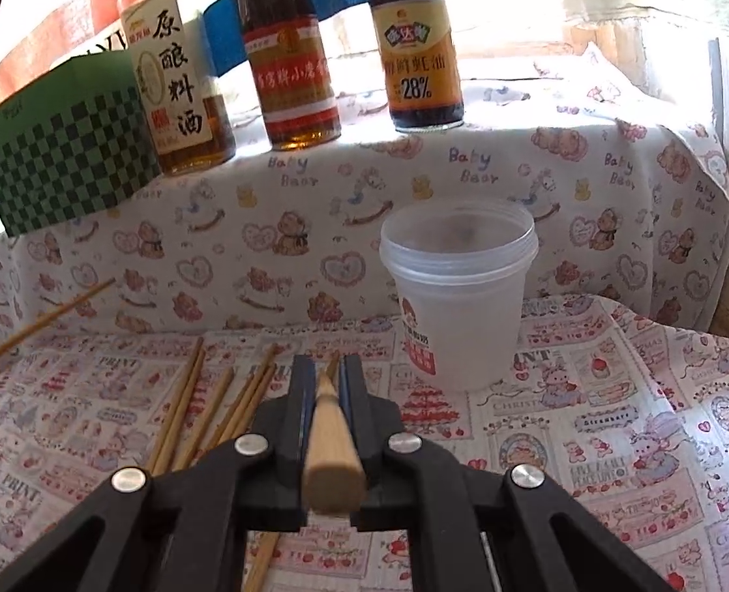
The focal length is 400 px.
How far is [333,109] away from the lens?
297mm

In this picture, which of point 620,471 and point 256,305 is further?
point 256,305

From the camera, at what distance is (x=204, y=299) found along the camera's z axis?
34.5 centimetres

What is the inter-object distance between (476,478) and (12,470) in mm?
349

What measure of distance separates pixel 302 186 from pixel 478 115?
160 millimetres

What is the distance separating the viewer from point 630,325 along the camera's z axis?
25.8cm

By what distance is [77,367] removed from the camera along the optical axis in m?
0.329

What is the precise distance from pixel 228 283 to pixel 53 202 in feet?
0.601

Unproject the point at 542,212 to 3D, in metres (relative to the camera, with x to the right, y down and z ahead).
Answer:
(0.139, -0.061, 0.283)

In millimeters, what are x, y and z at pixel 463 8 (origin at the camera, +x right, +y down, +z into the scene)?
(93, -242, 270)

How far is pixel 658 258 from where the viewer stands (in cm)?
30.1

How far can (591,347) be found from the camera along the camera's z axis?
262 millimetres

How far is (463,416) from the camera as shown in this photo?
0.237 metres

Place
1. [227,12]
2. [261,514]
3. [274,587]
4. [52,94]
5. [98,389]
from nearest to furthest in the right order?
[261,514]
[274,587]
[52,94]
[227,12]
[98,389]

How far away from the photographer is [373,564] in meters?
0.161

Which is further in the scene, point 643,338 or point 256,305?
point 256,305

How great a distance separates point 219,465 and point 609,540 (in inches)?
2.90

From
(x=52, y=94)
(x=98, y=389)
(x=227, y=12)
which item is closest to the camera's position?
(x=52, y=94)

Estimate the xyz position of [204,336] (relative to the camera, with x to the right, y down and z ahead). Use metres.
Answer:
(-0.149, 0.040, 0.353)

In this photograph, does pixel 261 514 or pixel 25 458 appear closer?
pixel 261 514

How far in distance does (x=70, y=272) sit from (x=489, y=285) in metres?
0.391

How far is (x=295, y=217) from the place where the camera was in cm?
30.1

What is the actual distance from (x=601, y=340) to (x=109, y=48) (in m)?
0.559
